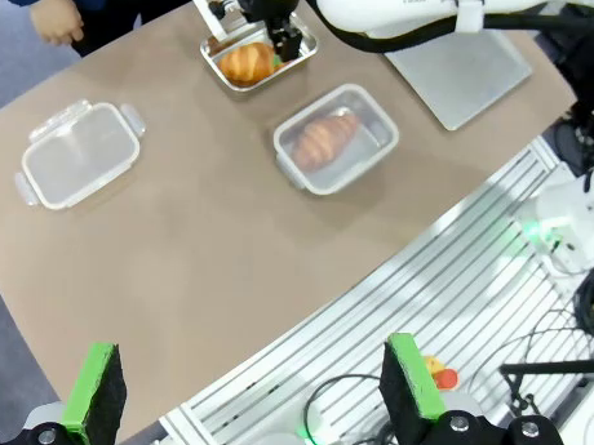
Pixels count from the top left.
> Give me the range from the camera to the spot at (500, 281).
That's 935 mm.
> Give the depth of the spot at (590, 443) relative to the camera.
833 mm or so.
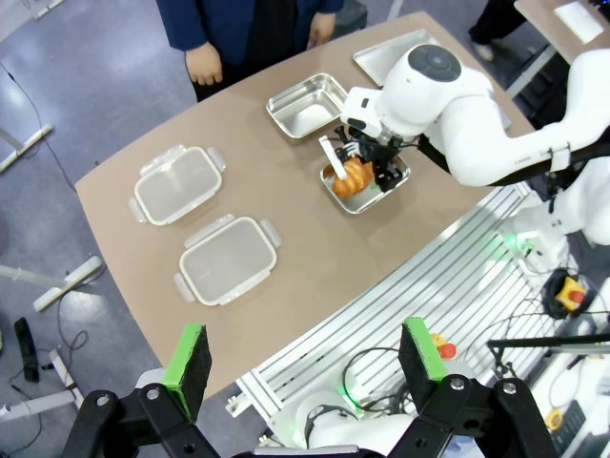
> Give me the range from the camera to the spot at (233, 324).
That's 682 mm.
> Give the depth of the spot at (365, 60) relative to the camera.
876 mm or so.
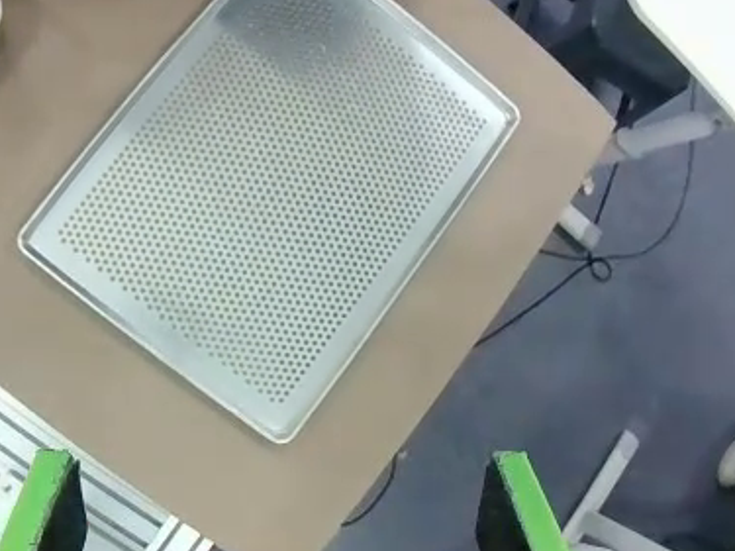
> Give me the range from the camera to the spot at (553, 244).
That's 1737 mm.
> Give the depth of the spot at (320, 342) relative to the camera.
650 mm or so.
